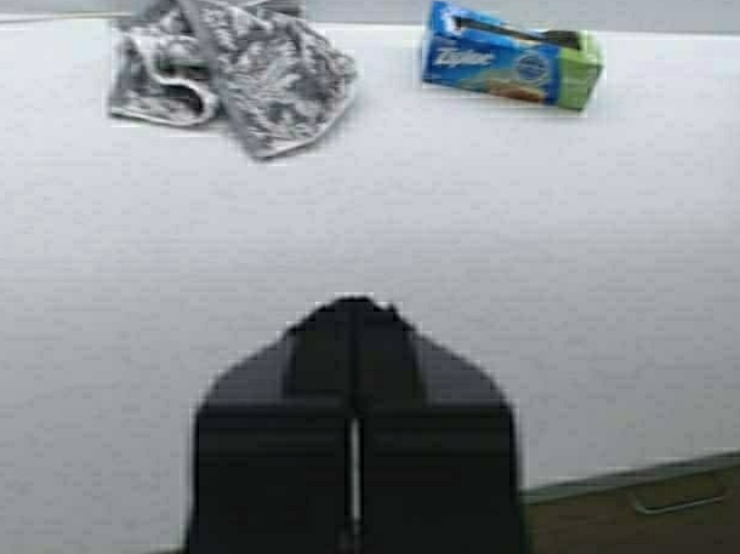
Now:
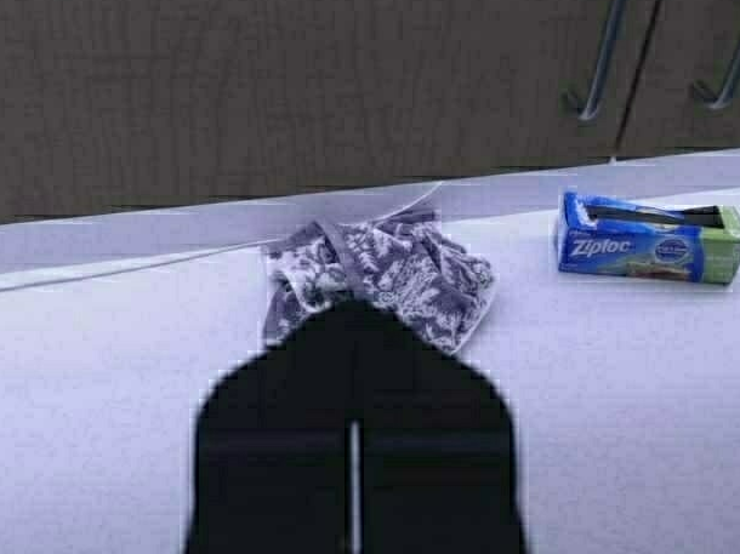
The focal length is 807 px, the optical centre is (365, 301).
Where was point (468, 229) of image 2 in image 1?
[332, 33]
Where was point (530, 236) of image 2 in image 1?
[395, 46]
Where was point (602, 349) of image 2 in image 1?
[456, 154]
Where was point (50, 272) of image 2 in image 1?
out of view
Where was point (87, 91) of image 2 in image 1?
out of view
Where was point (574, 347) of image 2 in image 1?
[429, 149]
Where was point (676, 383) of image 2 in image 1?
[522, 190]
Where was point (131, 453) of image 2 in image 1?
out of view
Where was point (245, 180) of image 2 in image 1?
out of view
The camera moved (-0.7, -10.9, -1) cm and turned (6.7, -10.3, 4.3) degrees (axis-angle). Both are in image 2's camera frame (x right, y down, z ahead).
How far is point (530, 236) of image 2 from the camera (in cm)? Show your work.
In image 1: (395, 46)
Lens distortion: small
Corrected for the turn = (395, 46) rotated by (-6.7, 10.3, -4.3) degrees = (524, 136)
Parallax in y = 136 - 236 = -100 px
Pixels from centre = 136 - 301 = -165 px
Depth = (focal length · move down - pixels from centre · move ahead) / parallax = (807 · (-10.9) - (-165) · (-1)) / (-100) = (-8796.3 - 165) / (-100) = -8961.3 / (-100) = 89.6 cm
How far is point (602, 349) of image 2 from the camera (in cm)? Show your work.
In image 1: (456, 154)
Lens distortion: small
Corrected for the turn = (456, 154) rotated by (-6.7, 10.3, -4.3) degrees = (597, 234)
Parallax in y = 234 - 349 = -115 px
Pixels from centre = 234 - 301 = -67 px
Depth = (focal length · move down - pixels from centre · move ahead) / parallax = (807 · (-10.9) - (-67) · (-1)) / (-115) = (-8796.3 - 67) / (-115) = -8863.3 / (-115) = 77.1 cm
